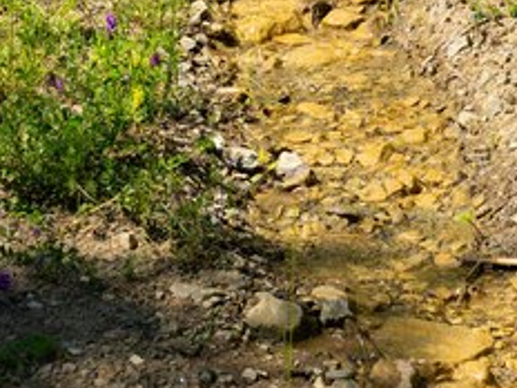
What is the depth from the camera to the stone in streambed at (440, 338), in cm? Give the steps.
Edges: (371, 331), (490, 350)
Real size parallel to the image plane: about 29.5 cm
Size in the image = sqrt((490 - 371)^2 + (350 - 331)^2) = 121 px
Focal length: about 1680 px
Distance from the camera = focal length * real size / size in the image = 1680 * 29.5 / 121 = 409.6 cm
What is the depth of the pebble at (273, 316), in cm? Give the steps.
Edges: (247, 306), (302, 325)
Real size parallel to the image plane: about 13.7 cm
Size in the image = sqrt((302 - 247)^2 + (325 - 306)^2) = 58 px
Distance from the camera = focal length * real size / size in the image = 1680 * 13.7 / 58 = 396.8 cm
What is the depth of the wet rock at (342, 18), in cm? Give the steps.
Edges: (322, 19), (363, 19)
Real size parallel to the image plane: about 13.3 cm
Size in the image = 363 - 322 = 41 px
Distance from the camera = focal length * real size / size in the image = 1680 * 13.3 / 41 = 545.0 cm
